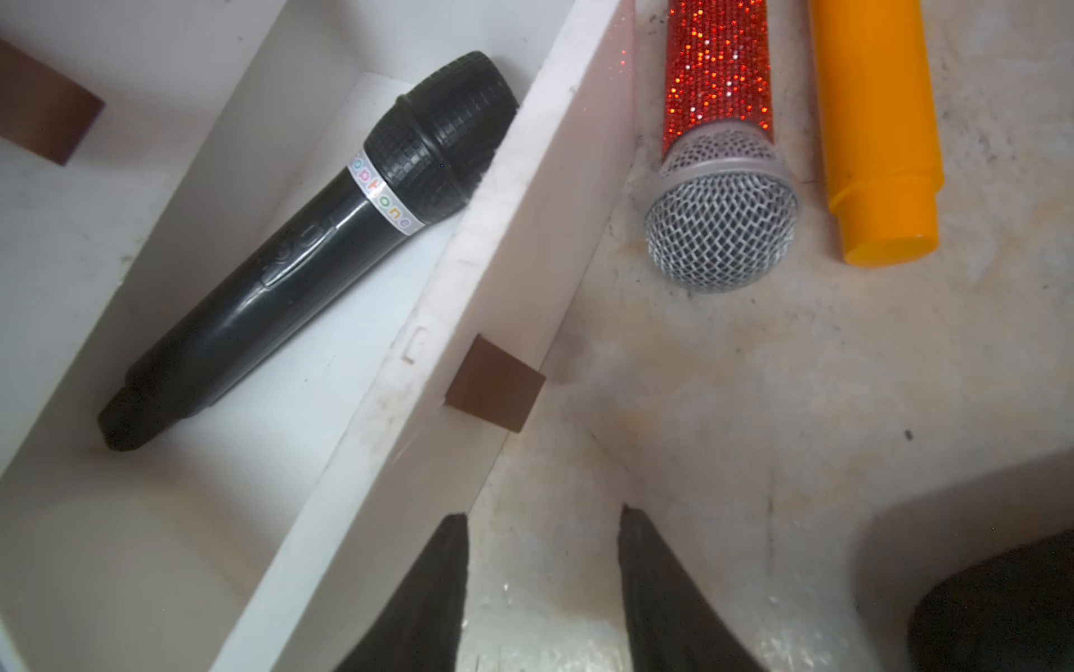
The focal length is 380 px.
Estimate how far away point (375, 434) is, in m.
0.075
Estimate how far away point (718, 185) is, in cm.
12.0
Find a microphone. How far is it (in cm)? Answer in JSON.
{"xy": [415, 171], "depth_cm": 15.6}
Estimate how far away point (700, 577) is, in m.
0.133
